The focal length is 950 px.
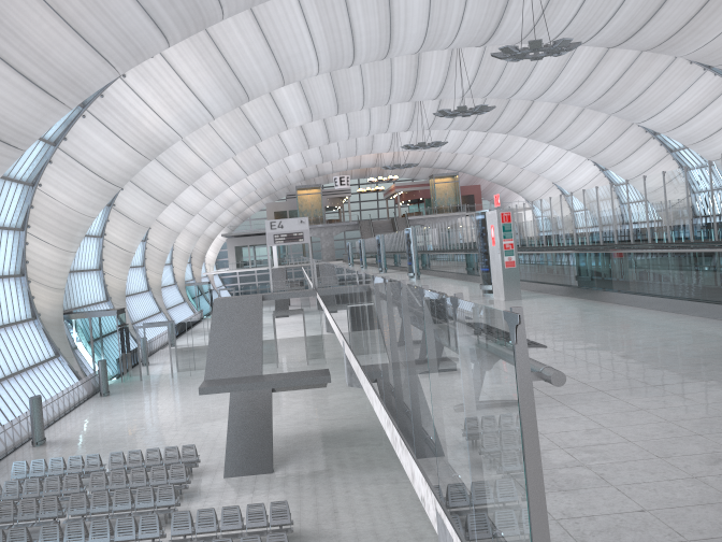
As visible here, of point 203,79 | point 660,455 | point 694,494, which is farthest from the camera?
point 203,79

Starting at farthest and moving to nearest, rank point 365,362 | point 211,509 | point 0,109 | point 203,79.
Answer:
point 203,79
point 0,109
point 211,509
point 365,362

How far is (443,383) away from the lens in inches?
167

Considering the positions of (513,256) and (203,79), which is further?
(203,79)

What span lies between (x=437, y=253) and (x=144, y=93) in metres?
17.8

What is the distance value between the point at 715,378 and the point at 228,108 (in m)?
44.6

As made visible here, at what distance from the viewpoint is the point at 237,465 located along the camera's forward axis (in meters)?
28.3

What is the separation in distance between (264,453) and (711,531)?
25658 mm

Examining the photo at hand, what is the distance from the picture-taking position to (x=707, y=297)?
1259cm

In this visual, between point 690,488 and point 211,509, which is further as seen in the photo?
point 211,509

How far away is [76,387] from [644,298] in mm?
36172

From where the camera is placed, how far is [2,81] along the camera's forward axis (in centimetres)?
2820

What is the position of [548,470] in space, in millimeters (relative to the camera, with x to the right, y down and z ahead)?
(1009, 1073, 5202)

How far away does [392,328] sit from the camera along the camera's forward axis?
6.38m

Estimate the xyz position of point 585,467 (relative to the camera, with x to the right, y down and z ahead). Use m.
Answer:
(1.21, 1.06, 5.21)

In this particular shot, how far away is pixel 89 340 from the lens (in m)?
53.1

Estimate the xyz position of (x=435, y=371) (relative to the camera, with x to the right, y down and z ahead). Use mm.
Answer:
(347, 466, 4462)

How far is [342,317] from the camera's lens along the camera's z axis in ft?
46.0

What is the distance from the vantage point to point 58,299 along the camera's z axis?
49517mm

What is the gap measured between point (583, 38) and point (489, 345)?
5149 centimetres

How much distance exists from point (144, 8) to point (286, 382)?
12.5m

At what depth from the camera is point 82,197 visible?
47463mm
